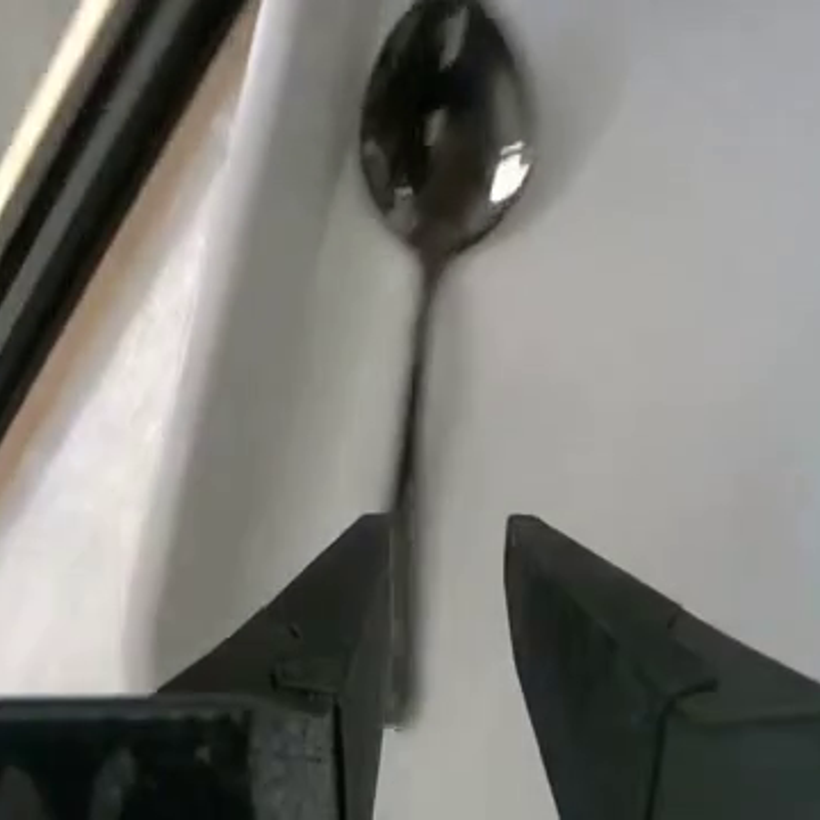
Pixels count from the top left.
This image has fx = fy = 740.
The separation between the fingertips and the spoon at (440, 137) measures 0.112 meters.
